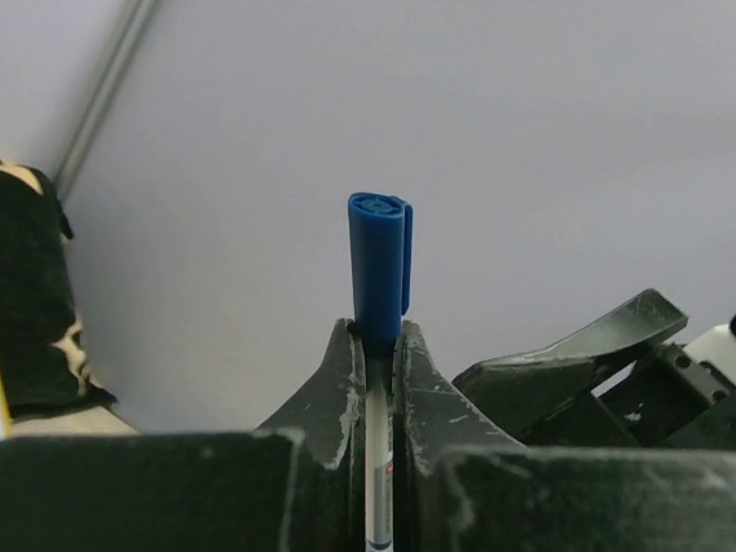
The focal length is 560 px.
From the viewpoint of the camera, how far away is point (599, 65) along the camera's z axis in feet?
2.365

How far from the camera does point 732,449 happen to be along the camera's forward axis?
202mm

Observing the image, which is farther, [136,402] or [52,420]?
[136,402]

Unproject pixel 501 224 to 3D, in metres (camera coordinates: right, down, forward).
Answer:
(0.186, -0.072, 0.773)

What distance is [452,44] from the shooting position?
0.759 metres

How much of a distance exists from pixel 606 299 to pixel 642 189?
154 mm

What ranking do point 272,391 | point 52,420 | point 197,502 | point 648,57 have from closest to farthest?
point 197,502, point 648,57, point 52,420, point 272,391

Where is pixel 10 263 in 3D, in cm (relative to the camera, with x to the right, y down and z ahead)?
(-41.4, -1.5, 65.4)

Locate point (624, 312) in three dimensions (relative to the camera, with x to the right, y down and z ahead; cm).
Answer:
(10.9, 1.5, 23.4)

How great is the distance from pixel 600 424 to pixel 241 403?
0.751m

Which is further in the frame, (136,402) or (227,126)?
(136,402)

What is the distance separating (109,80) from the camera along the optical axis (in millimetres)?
859

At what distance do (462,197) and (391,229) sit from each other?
684mm

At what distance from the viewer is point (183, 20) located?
84.1cm

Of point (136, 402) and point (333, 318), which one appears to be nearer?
point (333, 318)

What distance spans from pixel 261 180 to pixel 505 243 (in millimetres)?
371

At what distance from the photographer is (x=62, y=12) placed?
752 mm

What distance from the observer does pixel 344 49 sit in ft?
2.601

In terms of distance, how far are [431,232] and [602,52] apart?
0.328 m

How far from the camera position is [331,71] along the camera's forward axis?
800mm

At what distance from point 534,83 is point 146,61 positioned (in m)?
0.585

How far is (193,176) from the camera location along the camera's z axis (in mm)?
867

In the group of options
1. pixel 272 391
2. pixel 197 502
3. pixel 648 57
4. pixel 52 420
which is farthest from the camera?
pixel 272 391
